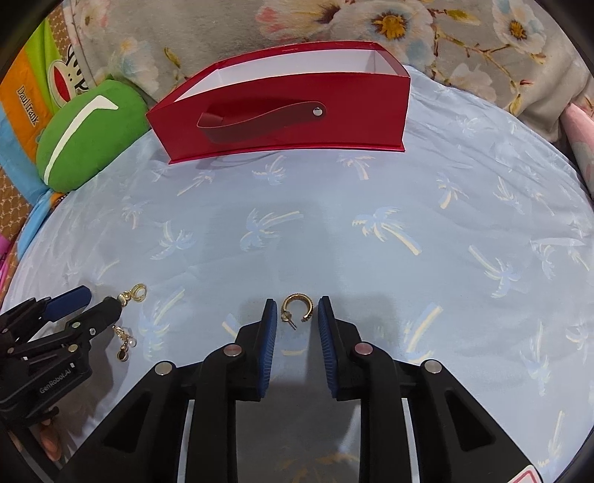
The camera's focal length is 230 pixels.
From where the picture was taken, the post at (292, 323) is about 0.12 m away.
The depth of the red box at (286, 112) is 0.21 m.
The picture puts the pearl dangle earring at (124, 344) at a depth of 0.12 m.
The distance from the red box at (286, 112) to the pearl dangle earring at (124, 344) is 0.25 m.
